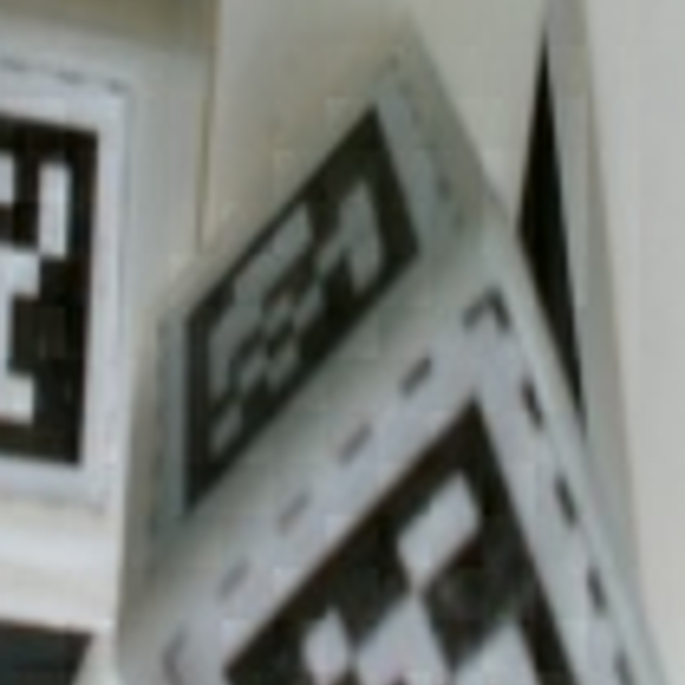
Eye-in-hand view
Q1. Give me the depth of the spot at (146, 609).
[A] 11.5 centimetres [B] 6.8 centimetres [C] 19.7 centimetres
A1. B

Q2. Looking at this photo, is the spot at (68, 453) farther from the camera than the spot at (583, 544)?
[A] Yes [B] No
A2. A

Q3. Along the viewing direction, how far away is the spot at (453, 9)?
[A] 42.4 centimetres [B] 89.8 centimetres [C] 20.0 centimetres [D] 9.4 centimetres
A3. D

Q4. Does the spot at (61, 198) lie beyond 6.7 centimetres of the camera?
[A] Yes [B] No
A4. A

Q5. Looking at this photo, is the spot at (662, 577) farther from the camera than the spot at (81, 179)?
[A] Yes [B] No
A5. A

